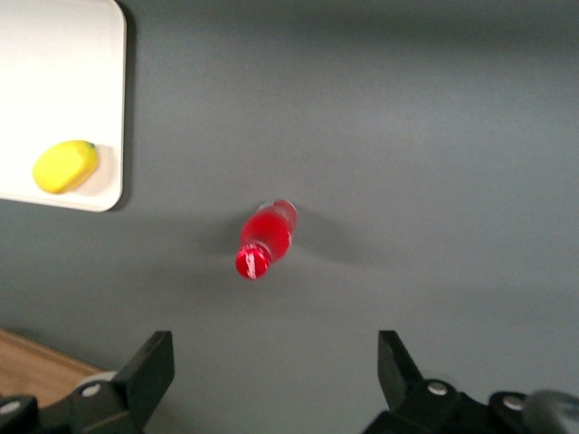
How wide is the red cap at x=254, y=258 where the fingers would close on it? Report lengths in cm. 2.7
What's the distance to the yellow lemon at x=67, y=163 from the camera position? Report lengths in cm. 40.6
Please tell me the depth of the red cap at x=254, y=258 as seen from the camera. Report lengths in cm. 27.7
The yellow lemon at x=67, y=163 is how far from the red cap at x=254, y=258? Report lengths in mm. 285
